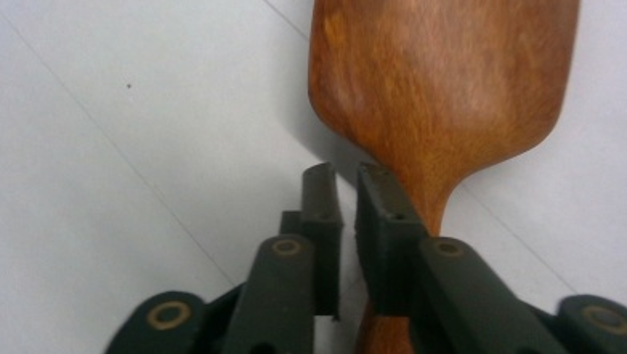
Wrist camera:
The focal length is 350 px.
A string stretched from pixel (x=339, y=26) to pixel (x=133, y=186) would measure 108 millimetres.
Pixel (x=387, y=39) appears at a camera distance of 88 millimetres.
Of pixel (x=339, y=26) and pixel (x=55, y=119), the more remote from the camera is pixel (x=55, y=119).
